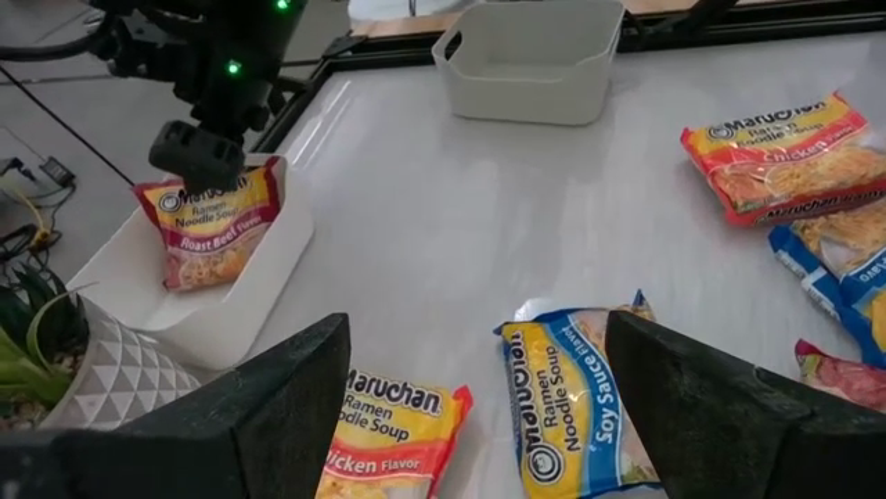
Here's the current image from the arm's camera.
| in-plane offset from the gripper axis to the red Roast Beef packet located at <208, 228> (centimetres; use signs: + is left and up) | [23, -6] |
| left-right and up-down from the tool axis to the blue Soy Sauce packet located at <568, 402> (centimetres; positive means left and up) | [-7, -13] |
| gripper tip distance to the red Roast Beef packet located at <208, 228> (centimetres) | 39 |
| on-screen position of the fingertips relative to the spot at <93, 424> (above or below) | above |
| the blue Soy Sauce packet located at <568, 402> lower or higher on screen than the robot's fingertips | lower |
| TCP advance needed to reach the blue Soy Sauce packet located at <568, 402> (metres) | 0.13 |
